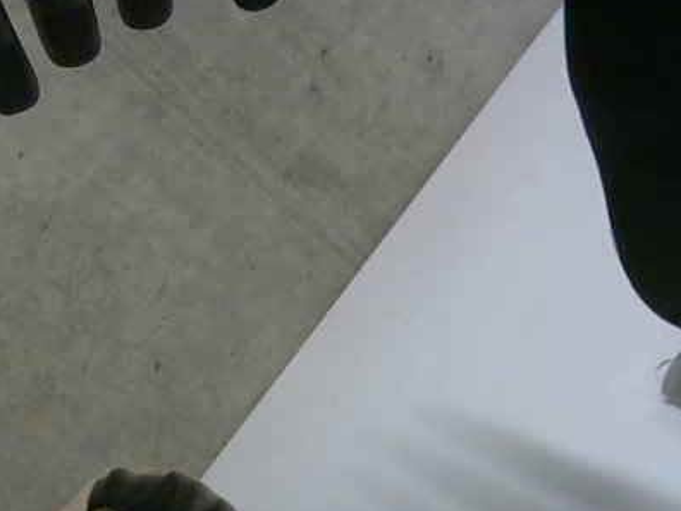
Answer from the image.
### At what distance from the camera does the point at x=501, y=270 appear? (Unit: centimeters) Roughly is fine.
45

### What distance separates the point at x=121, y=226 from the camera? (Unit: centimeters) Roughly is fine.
61

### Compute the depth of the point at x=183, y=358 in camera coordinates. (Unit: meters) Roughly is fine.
0.63

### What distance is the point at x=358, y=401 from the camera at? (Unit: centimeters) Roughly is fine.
48

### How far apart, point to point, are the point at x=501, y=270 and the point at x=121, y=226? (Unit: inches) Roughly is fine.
14

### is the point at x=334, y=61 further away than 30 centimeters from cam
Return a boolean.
True

